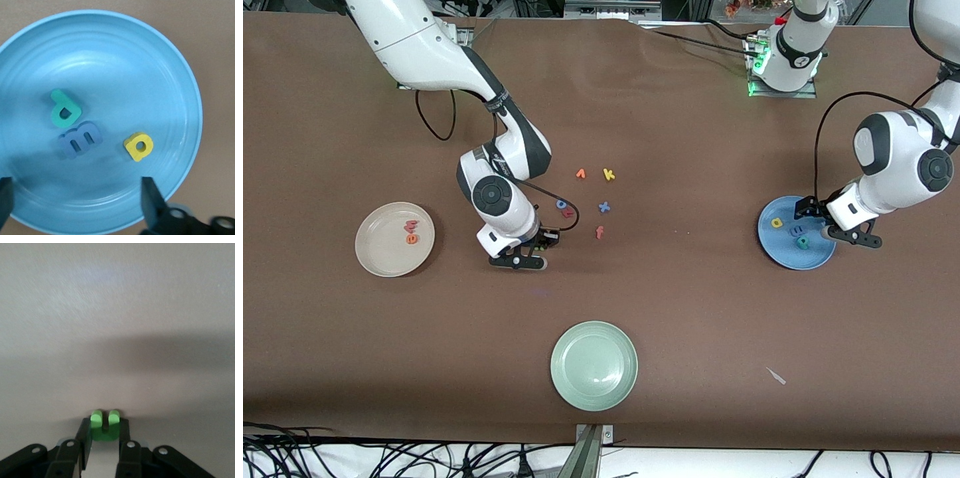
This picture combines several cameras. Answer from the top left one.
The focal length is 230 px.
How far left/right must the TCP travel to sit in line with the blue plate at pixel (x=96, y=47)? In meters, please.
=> Approximately 0.014 meters to the right.
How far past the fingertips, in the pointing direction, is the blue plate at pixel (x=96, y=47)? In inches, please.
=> Something like 1.5 inches.
